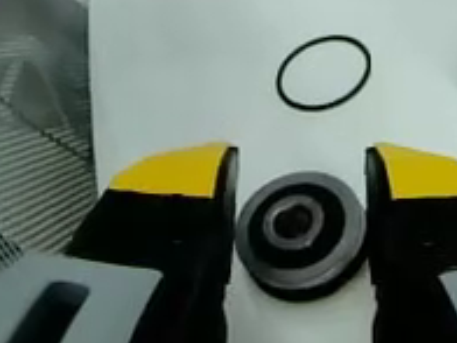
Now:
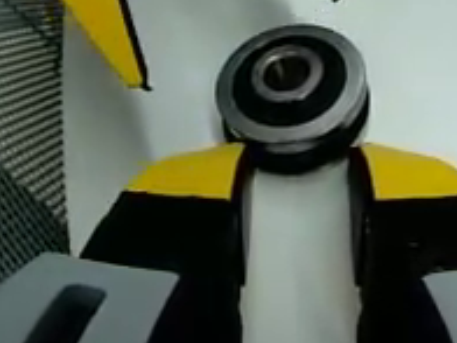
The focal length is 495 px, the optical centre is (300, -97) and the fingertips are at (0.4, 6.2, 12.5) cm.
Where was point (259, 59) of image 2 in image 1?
[269, 209]
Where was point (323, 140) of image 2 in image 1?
[329, 276]
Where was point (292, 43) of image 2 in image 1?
[296, 192]
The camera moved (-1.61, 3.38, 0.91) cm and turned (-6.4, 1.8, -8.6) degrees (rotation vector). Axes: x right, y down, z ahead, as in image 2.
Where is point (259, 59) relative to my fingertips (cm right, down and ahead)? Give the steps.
Match in image 1: (269, 209)
Lens distortion: too large to triangulate
Depth by eye ≈ 13.3 cm
Right of the camera = (x − centre x) × depth / focal length = (259 − 300) × 13.3 / 495 = -1.1 cm
Down from the camera = (y − centre y) × depth / focal length = (59 − (-97)) × 13.3 / 495 = 4.2 cm
Offset = (right, down, depth) − fingertips = (-1.1, 4.2, 13.3) − (0.4, 6.2, 12.5) = (-1.5, -2.0, 0.8) cm
If I closed now, would that point be between the fingertips? no
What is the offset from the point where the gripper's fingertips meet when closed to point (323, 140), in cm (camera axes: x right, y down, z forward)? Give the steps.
Match in image 1: (329, 276)
Lens distortion: too large to triangulate
Depth by eye ≈ 11.3 cm
Right of the camera ≈ 0.6 cm
Down from the camera ≈ 5.9 cm
Offset = (right, down, depth) − fingertips = (0.6, 5.9, 11.3) − (0.4, 6.2, 12.5) = (0.2, -0.3, -1.2) cm
If I closed now, would that point be between the fingertips? yes
